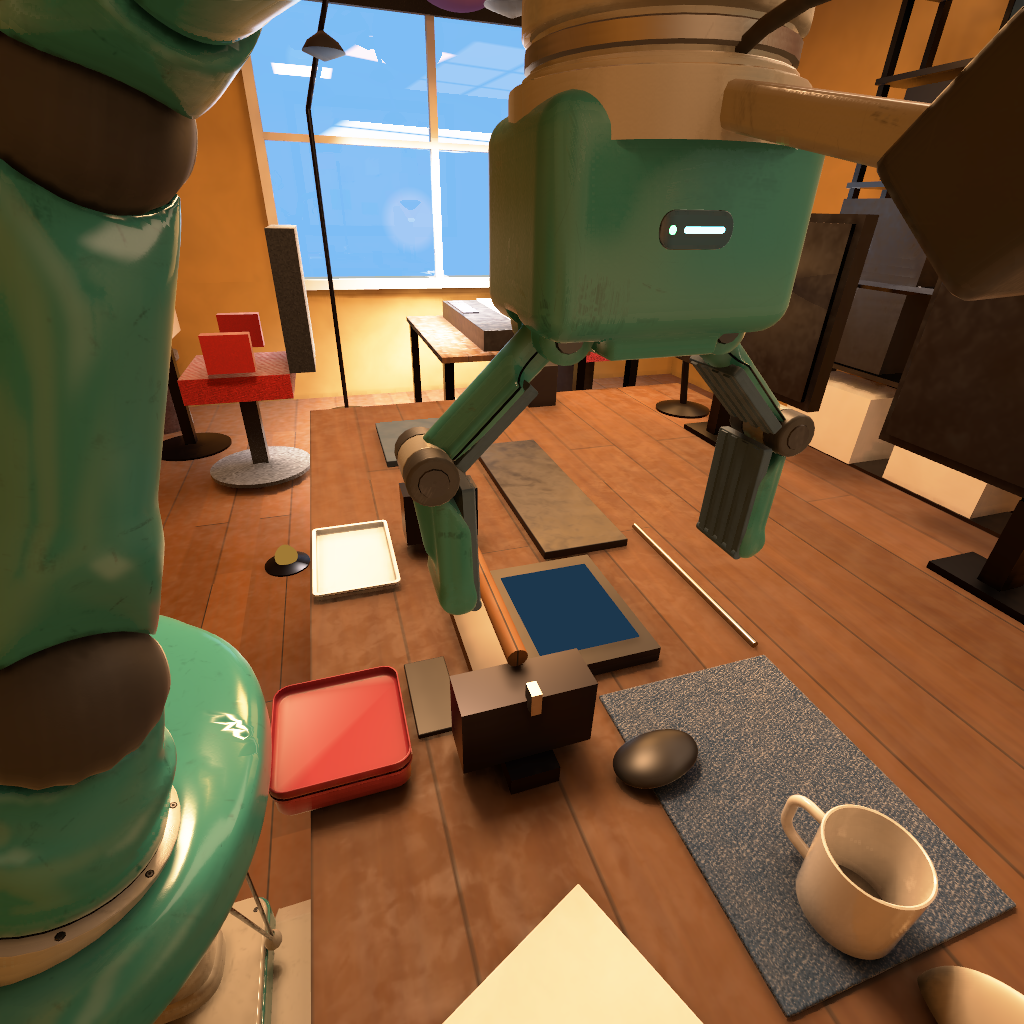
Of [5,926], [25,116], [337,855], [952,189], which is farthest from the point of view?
[337,855]

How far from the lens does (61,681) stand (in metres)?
0.313

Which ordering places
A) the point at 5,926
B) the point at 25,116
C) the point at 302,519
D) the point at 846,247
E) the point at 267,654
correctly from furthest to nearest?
the point at 302,519 → the point at 267,654 → the point at 846,247 → the point at 5,926 → the point at 25,116

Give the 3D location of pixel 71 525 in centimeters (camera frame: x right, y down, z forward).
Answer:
(-23.2, 0.7, 28.5)

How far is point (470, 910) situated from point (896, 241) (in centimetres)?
323.0

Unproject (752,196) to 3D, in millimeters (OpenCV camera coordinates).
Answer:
(55, -72, 123)

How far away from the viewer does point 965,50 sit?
2.578m

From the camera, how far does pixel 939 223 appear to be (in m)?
0.067

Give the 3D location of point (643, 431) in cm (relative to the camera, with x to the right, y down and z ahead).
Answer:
(40.8, -25.0, 168.2)

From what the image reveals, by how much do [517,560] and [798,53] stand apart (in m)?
0.954

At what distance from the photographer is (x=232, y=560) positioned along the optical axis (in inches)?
90.89

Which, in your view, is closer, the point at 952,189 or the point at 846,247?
the point at 952,189

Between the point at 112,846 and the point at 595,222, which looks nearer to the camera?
the point at 595,222

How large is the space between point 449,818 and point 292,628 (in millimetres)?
1528

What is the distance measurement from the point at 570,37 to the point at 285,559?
2.341 m

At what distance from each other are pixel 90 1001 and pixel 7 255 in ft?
1.477

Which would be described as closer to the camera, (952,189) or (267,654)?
(952,189)

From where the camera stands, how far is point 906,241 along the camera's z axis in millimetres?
2526

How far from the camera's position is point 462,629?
835mm

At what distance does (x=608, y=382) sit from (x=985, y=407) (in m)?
4.020

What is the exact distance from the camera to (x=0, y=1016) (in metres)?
0.338

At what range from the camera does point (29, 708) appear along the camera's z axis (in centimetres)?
30.3

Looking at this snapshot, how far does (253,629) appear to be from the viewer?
1.938m
